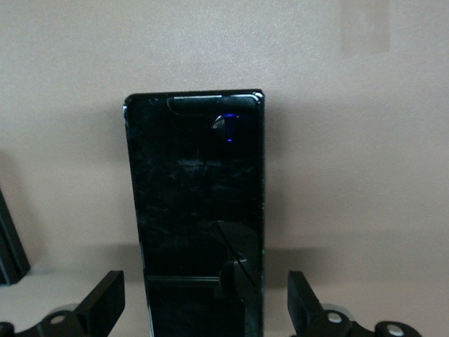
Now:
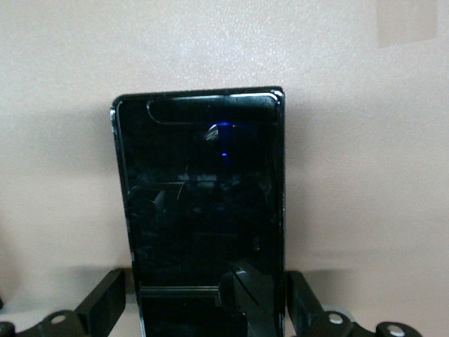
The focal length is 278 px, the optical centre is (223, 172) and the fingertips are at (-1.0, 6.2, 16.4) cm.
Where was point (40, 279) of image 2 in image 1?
[62, 247]
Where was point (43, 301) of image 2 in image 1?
[65, 266]
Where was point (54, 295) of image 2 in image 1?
[73, 261]
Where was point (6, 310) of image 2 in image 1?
[32, 272]
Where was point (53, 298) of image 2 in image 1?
[72, 264]
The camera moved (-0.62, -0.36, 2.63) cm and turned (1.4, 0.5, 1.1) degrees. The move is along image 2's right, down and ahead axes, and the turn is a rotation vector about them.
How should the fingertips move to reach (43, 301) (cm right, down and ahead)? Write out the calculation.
Same point in image 1: (65, 266)
Lens distortion: small
With the camera's turn undone = (65, 266) rotated by (-1.4, -0.5, -1.1) degrees = (62, 277)
Disparity in y = 277 − 301 = -24 px
Pixels from centre = 277 − 172 = 105 px
Depth = (focal length × move down − pixels from centre × move ahead) ÷ disparity = (278 × (-0.36) − 105 × 2.63) ÷ (-24) = (-100.08 − 276.15) ÷ (-24) = -376.23 ÷ (-24) = 15.7 cm
Right of the camera ≈ -10.3 cm
Down from the camera ≈ 7.4 cm
From the fingertips = (right, down, depth) − fingertips = (-10.3, 7.4, 15.7) − (-1.0, 6.2, 16.4) = (-9.3, 1.2, -0.7) cm
Between the fingers? no
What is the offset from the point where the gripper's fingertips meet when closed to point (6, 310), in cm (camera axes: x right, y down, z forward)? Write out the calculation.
Same point in image 1: (32, 272)
Lens distortion: small
With the camera's turn undone = (32, 272) rotated by (-1.4, -0.5, -1.1) degrees = (29, 284)
Disparity in y = 284 − 310 = -26 px
Pixels from centre = 284 − 172 = 112 px
Depth = (focal length × move down − pixels from centre × move ahead) ÷ disparity = (278 × (-0.36) − 112 × 2.63) ÷ (-26) = (-100.08 − 294.56) ÷ (-26) = -394.64 ÷ (-26) = 15.2 cm
Right of the camera = (x − centre x) × depth ÷ focal length = (6 − 223) × 15.2 ÷ 278 = -11.9 cm
Down from the camera = (y − centre y) × depth ÷ focal length = (310 − 172) × 15.2 ÷ 278 = 7.5 cm
From the fingertips = (right, down, depth) − fingertips = (-11.9, 7.5, 15.2) − (-1.0, 6.2, 16.4) = (-10.9, 1.3, -1.2) cm
Between the fingers? no
